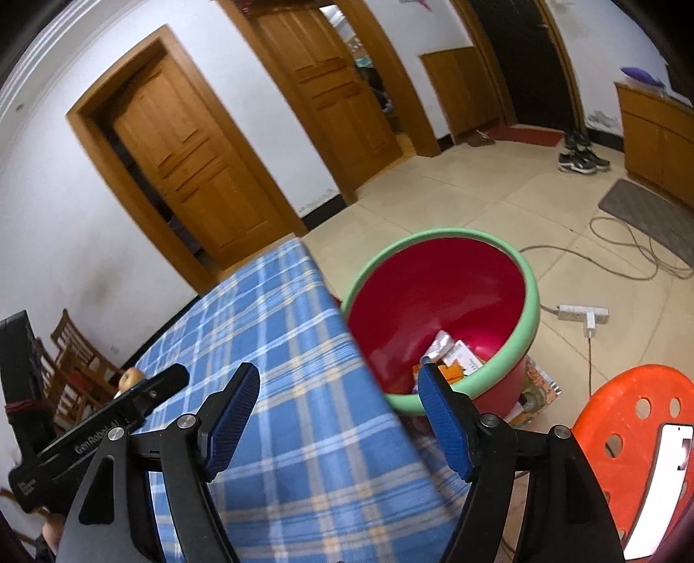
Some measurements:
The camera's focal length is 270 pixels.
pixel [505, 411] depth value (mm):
301
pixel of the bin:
[438, 299]
